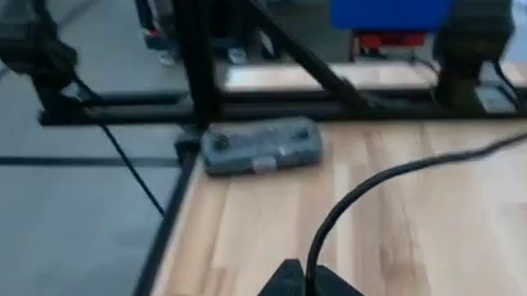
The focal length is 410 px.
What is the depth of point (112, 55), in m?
2.633
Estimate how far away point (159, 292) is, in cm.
41.0
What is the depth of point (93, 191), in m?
1.684
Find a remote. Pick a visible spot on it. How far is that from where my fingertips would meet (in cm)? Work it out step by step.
Where the fingertips would meet: pixel (307, 279), depth: about 10.9 cm
Remote: pixel (269, 145), depth: about 52.7 cm
Forward = object depth - fingertip depth = 52.7 - 10.9 = 41.8 cm
Right of the fingertips: about -0.7 cm
Down from the fingertips: about -10.0 cm
Total distance = sqrt(forward^2 + right^2 + down^2) = sqrt(41.8^2 + (-0.7)^2 + (-10.0)^2) = 43.0 cm
